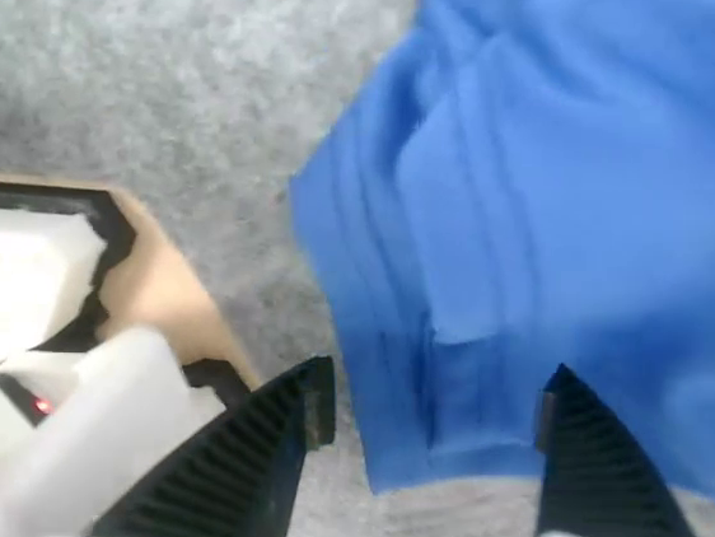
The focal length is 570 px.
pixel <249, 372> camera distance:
6.2 in
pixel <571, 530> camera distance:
3.1 in
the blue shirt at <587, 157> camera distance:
4.5 in
